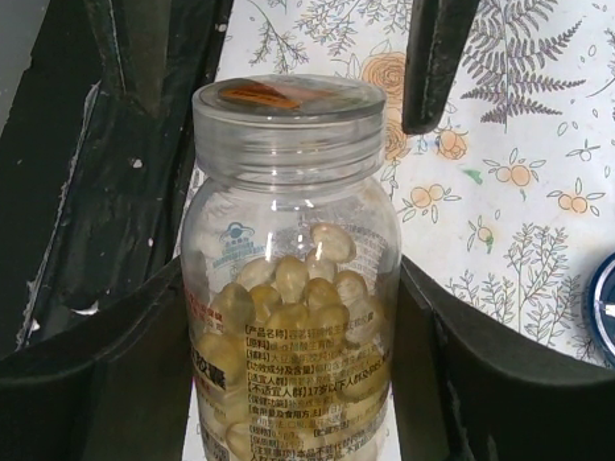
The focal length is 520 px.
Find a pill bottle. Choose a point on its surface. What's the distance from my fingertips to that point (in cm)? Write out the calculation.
Where the fingertips would meet: at (295, 264), depth ≈ 14.9 cm
Pill bottle: at (289, 245), depth ≈ 10.0 cm
Ahead = object depth − fingertip depth = 10.0 − 14.9 = -4.9 cm
Right of the fingertips ≈ -0.1 cm
Down from the fingertips ≈ -1.0 cm
Total distance = √(ahead² + right² + down²) = √((-4.9)² + (-0.1)² + (-1.0)²) = 5.0 cm
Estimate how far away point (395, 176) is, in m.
0.311
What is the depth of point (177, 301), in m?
0.112
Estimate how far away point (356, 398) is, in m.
0.113
